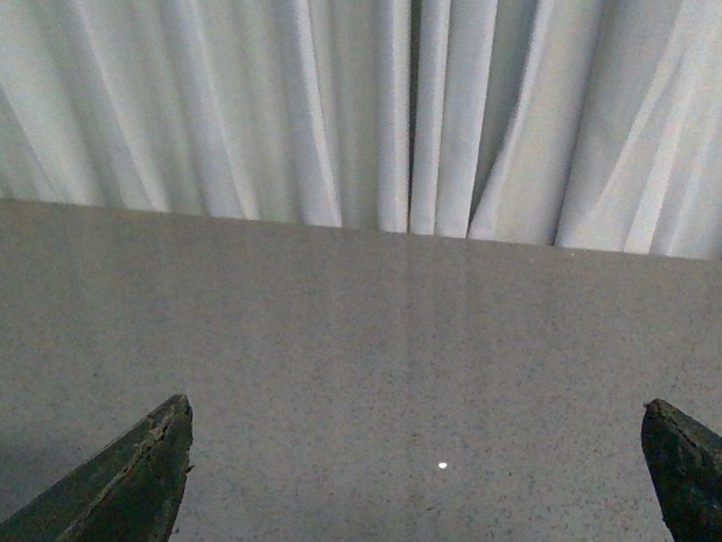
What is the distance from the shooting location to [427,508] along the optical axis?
1.120 ft

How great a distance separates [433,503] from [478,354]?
0.534 feet

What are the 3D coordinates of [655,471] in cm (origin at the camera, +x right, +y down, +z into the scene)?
(5.2, 3.5, 9.3)

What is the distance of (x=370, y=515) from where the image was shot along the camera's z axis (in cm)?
33.9

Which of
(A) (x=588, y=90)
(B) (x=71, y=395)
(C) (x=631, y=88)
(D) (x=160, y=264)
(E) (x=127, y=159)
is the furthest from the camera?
(E) (x=127, y=159)

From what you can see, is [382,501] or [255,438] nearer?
[382,501]

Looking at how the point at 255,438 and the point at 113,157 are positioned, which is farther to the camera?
the point at 113,157

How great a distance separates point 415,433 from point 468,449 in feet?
0.13

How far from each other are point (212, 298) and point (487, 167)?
0.34 meters

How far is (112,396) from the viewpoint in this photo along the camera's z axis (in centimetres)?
44.6

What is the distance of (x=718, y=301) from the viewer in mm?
534

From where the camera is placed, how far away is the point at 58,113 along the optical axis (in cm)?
74.3

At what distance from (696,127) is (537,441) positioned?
0.36 meters

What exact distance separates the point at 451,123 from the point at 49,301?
1.537 ft

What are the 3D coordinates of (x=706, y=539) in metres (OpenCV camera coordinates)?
(0.053, 0.041, 0.079)

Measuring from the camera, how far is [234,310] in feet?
1.81

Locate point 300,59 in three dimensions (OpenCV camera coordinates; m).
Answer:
(-0.066, -0.232, 0.607)

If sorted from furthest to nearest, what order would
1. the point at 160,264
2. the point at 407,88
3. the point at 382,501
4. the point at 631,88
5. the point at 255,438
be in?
the point at 160,264
the point at 407,88
the point at 631,88
the point at 255,438
the point at 382,501

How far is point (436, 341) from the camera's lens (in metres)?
0.49

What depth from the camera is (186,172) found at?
0.74 m

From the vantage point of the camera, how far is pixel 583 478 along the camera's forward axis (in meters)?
0.36

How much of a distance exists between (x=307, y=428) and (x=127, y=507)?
34.2 cm

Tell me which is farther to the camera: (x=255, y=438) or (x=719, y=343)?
(x=719, y=343)
